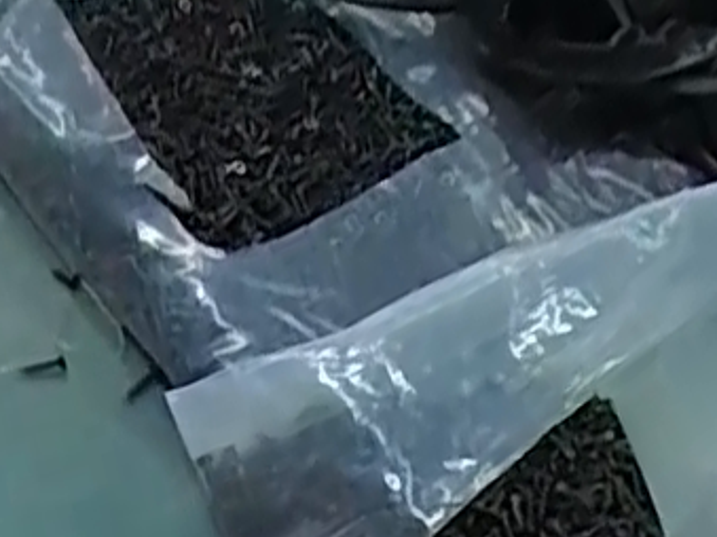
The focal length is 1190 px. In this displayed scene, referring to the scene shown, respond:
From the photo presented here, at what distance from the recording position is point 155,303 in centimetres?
37.7

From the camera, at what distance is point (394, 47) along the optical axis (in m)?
0.47

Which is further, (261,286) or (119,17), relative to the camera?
(119,17)

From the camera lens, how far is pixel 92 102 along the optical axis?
17.46 inches

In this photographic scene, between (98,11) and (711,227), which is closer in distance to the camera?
(711,227)

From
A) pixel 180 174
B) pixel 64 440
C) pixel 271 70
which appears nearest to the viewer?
pixel 64 440

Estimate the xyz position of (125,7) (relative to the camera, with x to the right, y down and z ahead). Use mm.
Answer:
(-96, -108, 490)

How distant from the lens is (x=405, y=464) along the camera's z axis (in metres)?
0.31

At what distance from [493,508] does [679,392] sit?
6.2cm

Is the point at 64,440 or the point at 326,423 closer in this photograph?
the point at 326,423

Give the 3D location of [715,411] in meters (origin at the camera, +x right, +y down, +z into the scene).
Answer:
(0.100, 0.040, 0.343)

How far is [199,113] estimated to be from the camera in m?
0.43

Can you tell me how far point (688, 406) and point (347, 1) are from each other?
215 millimetres

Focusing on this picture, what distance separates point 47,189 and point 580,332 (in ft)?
0.63

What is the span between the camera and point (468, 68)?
45.9cm

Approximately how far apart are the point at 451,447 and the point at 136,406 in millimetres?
109

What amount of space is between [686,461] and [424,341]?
0.268 ft

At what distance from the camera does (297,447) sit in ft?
1.08

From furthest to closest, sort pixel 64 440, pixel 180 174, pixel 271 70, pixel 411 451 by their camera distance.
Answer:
pixel 271 70, pixel 180 174, pixel 64 440, pixel 411 451

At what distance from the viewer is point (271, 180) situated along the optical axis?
0.40 m

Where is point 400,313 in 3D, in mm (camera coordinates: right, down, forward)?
(12, 13, 344)

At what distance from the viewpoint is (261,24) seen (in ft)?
1.57

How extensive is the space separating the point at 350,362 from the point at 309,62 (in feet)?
0.55
